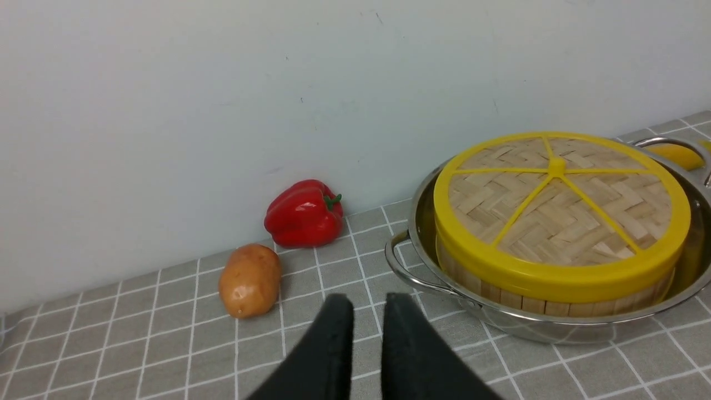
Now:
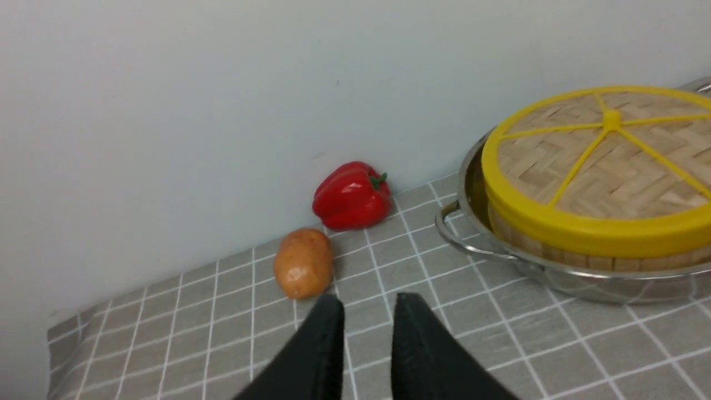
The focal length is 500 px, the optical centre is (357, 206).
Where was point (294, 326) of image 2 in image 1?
[234, 345]
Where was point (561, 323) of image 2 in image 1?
[493, 358]
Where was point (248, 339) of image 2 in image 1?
[185, 357]
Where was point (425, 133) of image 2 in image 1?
[380, 159]
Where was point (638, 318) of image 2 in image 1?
[562, 358]
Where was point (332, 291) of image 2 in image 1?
[276, 311]
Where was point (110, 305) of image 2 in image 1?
[40, 310]
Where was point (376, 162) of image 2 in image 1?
[332, 181]
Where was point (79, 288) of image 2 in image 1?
[9, 289]
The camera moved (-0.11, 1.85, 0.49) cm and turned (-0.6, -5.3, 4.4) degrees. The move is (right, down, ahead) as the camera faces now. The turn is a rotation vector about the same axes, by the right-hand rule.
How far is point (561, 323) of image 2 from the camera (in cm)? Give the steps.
Match in image 1: (493, 358)
Lens distortion: small
Without the rotation = (493, 358) rotated by (0.6, 5.3, -4.4) degrees = (555, 344)
Disparity in y = 344 − 323 = 21 px
Pixels from centre = 344 − 206 = 138 px
Depth = (focal length × move down − pixels from centre × move ahead) ÷ disparity = (500 × 1.85 − 138 × 0.49) ÷ 21 = (925 − 67.62) ÷ 21 = 857.38 ÷ 21 = 40.8 cm
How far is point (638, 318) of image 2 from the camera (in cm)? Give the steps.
Match in image 1: (562, 358)
Lens distortion: small
Without the rotation = (562, 358) rotated by (0.6, 5.3, -4.4) degrees = (629, 340)
Disparity in y = 340 − 318 = 22 px
Pixels from centre = 340 − 206 = 134 px
Depth = (focal length × move down − pixels from centre × move ahead) ÷ disparity = (500 × 1.85 − 134 × 0.49) ÷ 22 = (925 − 65.66) ÷ 22 = 859.34 ÷ 22 = 39.1 cm
